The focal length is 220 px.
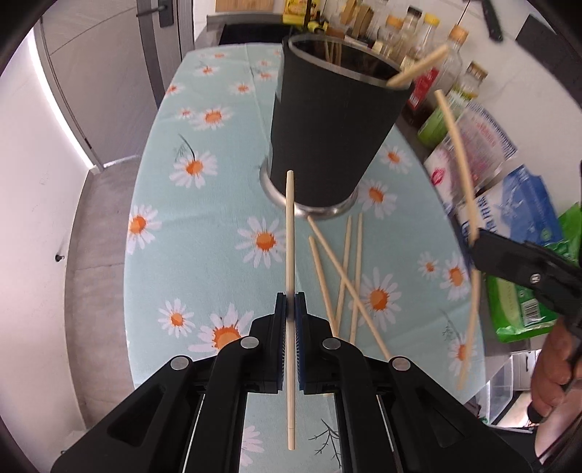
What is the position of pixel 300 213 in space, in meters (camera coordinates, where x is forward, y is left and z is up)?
(0.241, -0.009, 0.033)

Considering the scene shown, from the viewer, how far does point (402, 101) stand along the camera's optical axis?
0.124m

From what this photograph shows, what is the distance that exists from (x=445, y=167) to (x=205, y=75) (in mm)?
482

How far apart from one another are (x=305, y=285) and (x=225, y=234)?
95 millimetres

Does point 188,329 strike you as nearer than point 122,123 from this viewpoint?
Yes

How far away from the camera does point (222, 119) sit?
291 millimetres

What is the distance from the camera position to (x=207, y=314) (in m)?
0.191

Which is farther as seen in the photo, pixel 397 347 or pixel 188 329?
pixel 397 347

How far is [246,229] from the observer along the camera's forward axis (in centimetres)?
23.0

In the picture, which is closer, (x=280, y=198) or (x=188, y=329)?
(x=188, y=329)

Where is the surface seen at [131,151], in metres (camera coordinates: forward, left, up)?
(1.178, 1.123, 0.645)

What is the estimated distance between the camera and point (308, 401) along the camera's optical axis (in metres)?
0.172

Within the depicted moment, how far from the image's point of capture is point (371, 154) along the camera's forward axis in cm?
17.9

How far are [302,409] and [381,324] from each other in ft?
0.383

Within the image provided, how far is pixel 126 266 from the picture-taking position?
19.2cm

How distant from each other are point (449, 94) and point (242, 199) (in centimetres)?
38.6

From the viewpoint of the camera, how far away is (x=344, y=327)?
0.671 ft

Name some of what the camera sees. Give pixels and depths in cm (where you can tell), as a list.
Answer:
- daisy tablecloth (219, 182): 24.6 cm
- chopstick (290, 237)
